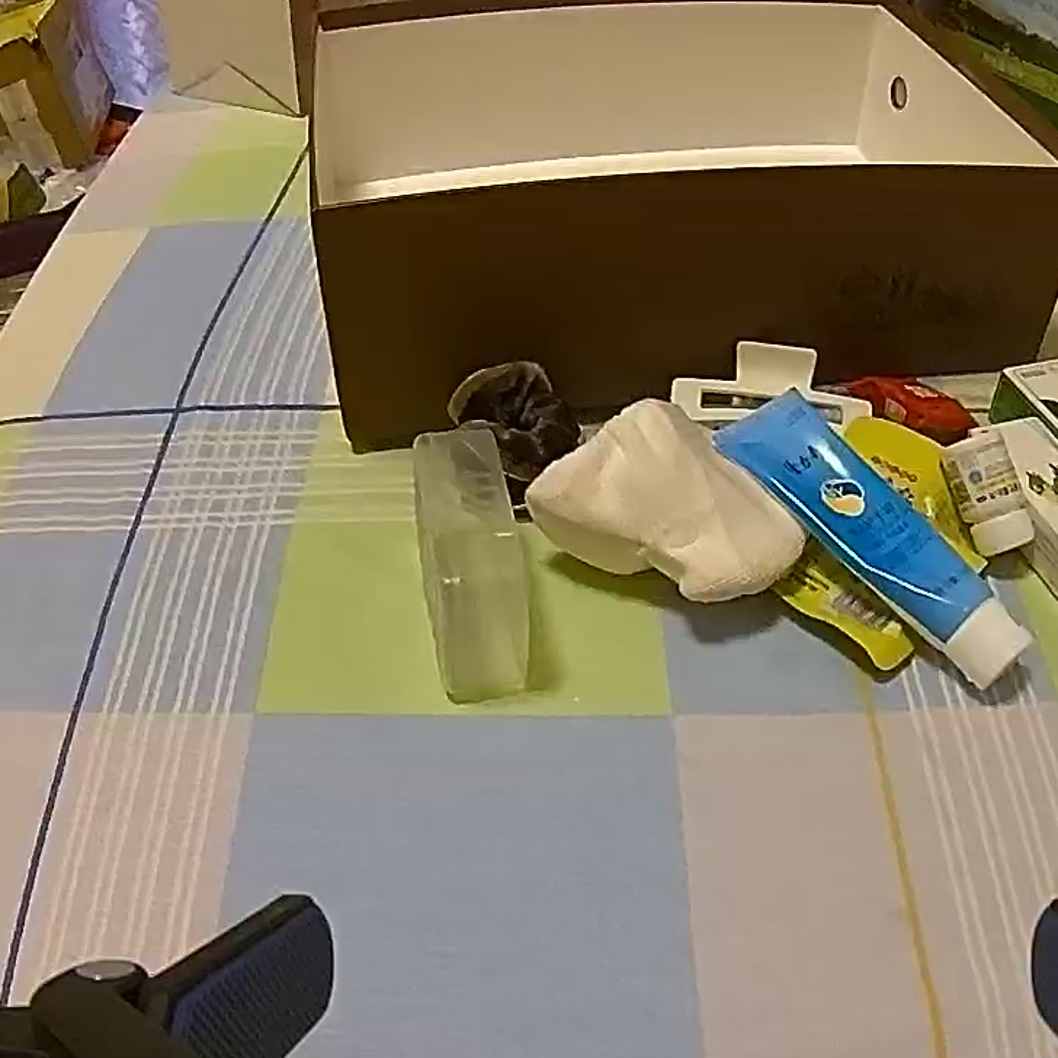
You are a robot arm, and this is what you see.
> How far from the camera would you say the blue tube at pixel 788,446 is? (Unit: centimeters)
42.5 cm
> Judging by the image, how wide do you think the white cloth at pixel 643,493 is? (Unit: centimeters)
8.0 cm
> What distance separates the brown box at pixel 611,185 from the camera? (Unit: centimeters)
39.1 cm
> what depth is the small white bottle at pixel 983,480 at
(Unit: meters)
0.424 m
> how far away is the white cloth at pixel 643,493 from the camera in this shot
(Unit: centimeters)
38.5 cm
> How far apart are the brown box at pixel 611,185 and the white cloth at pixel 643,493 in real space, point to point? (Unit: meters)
0.124 m
